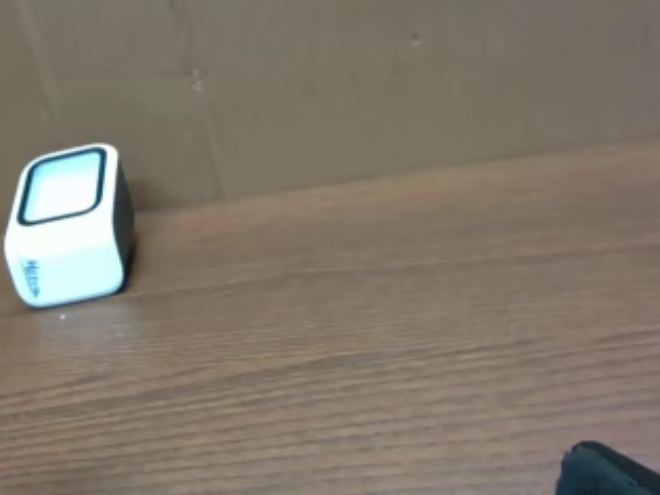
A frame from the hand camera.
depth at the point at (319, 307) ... 46 centimeters
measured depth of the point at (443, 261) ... 49 centimeters
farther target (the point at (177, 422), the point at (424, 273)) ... the point at (424, 273)
